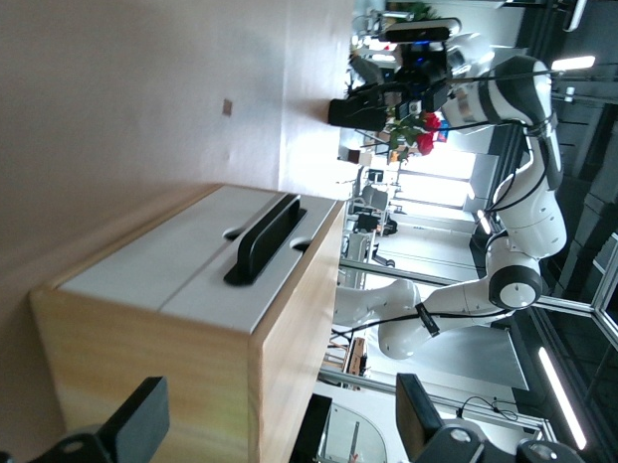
Okay, the spot at 303,19 versus the spot at 211,279: which one's closer to the camera?
the spot at 211,279
In this picture, how far from the camera is the spot at 217,72? Report lengths in cm.
55.8 centimeters
i need the depth for the spot at 311,165
Report lengths in cm.
123.8 centimeters
Tell me the distance between the camera and the spot at 55,256. Report lengths in cm.
33.8 centimeters
how far between the spot at 217,72 and the spot at 303,19
Report lengths in cm.
45.4 centimeters
